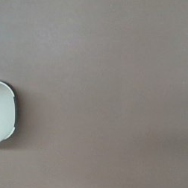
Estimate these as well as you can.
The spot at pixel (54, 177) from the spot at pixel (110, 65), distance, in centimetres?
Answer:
~29.0 cm
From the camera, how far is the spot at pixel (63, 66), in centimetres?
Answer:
It's roughly 64.4 cm from the lens.
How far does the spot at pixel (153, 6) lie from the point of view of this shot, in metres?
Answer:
Looks like 0.616 m.
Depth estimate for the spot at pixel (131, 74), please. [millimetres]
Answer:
Depth: 635 mm.
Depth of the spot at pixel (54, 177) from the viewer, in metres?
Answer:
The spot at pixel (54, 177) sits about 0.674 m away.
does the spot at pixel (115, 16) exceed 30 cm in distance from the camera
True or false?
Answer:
true
